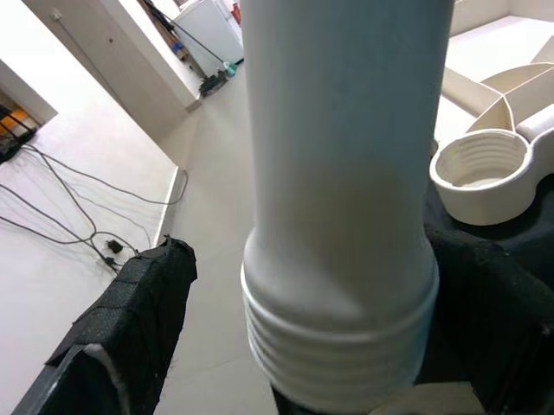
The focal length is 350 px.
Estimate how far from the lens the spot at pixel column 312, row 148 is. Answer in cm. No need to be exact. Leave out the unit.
6
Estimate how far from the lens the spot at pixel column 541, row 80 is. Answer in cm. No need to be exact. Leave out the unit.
24
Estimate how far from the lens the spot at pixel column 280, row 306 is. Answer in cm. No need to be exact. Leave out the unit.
7
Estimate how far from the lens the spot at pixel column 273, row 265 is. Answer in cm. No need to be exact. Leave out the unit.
8
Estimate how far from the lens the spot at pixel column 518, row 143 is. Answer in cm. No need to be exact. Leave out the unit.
21
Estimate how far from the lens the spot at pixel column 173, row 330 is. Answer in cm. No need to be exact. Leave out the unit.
8
